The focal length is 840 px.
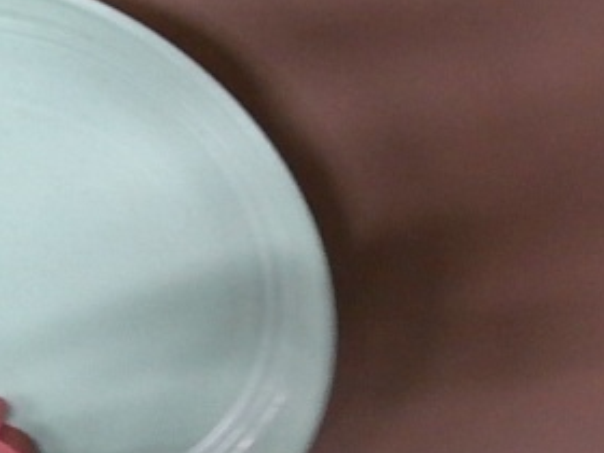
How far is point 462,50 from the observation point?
229mm

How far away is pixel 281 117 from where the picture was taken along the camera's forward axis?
0.783ft

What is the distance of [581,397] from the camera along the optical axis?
26.9 cm

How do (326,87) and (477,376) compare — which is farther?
(477,376)

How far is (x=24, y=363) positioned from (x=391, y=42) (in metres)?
0.15

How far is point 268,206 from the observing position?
22.9 cm

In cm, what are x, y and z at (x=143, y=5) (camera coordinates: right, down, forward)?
(-4.2, -6.0, 22.9)

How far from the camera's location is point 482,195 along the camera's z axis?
0.24 metres

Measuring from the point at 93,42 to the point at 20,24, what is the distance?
20 millimetres

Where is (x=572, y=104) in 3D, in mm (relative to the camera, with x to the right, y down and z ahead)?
(78, -35, 233)

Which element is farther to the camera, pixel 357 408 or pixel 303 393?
pixel 357 408

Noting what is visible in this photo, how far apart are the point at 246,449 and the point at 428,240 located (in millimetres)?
85

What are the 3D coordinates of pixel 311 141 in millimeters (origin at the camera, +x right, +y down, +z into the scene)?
(3, -25, 241)

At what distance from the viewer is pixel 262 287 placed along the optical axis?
248 mm

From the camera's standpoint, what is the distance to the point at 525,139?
237 millimetres

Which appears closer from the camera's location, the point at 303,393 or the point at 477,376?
the point at 303,393

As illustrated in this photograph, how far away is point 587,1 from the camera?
0.22 m

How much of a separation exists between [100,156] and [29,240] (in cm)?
3.5

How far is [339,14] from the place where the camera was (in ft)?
0.74

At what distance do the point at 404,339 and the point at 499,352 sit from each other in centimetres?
3.1

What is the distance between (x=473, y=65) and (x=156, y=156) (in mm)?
93
